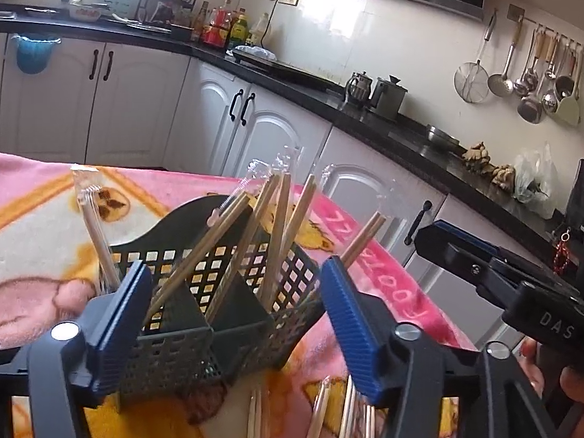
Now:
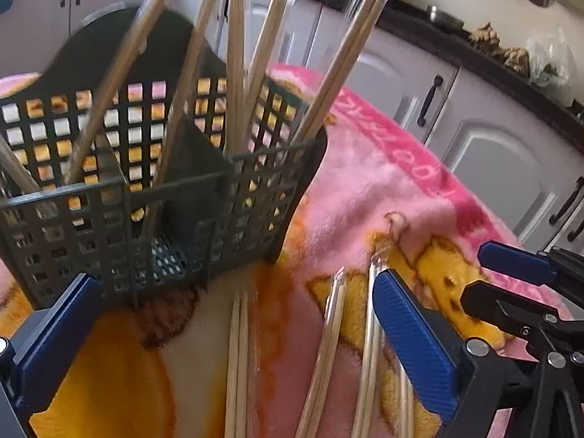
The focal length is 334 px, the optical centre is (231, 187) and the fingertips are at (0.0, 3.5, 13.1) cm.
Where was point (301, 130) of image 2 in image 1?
[315, 291]
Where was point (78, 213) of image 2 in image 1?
[176, 347]
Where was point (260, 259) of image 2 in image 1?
[270, 367]
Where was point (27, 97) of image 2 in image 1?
[131, 249]
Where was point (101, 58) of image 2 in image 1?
[189, 231]
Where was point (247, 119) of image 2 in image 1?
[276, 272]
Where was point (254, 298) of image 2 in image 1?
[265, 394]
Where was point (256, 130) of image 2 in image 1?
[280, 278]
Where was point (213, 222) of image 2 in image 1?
[249, 347]
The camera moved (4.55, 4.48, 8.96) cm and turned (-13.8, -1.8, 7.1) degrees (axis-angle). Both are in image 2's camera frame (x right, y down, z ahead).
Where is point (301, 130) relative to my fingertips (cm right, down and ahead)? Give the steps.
Match in image 1: (315, 291)
Lens distortion: too large to triangulate
Depth ~ 18.4 cm
Right of the camera ~ 4.0 cm
Down from the camera ~ -3.2 cm
Offset = (right, down, depth) - fingertips = (4.0, -3.2, 18.4) - (0.0, 3.5, 13.1) = (4.0, -6.7, 5.3) cm
Between the fingers? no
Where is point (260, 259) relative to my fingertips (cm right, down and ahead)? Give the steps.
Match in image 1: (270, 367)
Lens distortion: too large to triangulate
Depth ~ 24.6 cm
Right of the camera = (x - centre x) * depth / focal length = (260 - 231) * 24.6 / 334 = 2.1 cm
Down from the camera = (y - centre y) * depth / focal length = (259 - 187) * 24.6 / 334 = 5.3 cm
Offset = (right, down, depth) - fingertips = (2.1, 5.3, 24.6) - (0.0, 3.5, 13.1) = (2.1, 1.8, 11.5) cm
Between the fingers? no
